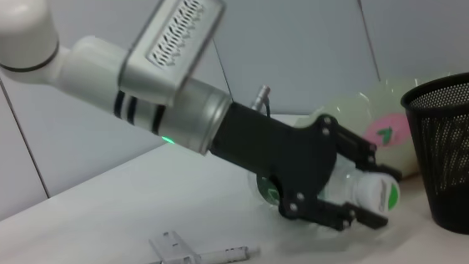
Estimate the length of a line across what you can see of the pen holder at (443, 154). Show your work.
Actual span ≈ 11.4 cm
Edge pixels: (434, 80), (434, 220)
Span in pixels = 220 - 80 = 140 px
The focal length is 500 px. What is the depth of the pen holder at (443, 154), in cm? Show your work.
Distance from the camera = focal length · actual span / span in pixels = 500 · 11.4 / 140 = 40.7 cm
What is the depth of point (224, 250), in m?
0.47
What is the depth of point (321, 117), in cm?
39.3
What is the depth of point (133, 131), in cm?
94.2
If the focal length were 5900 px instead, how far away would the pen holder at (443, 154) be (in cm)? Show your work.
Distance from the camera = focal length · actual span / span in pixels = 5900 · 11.4 / 140 = 480.4 cm
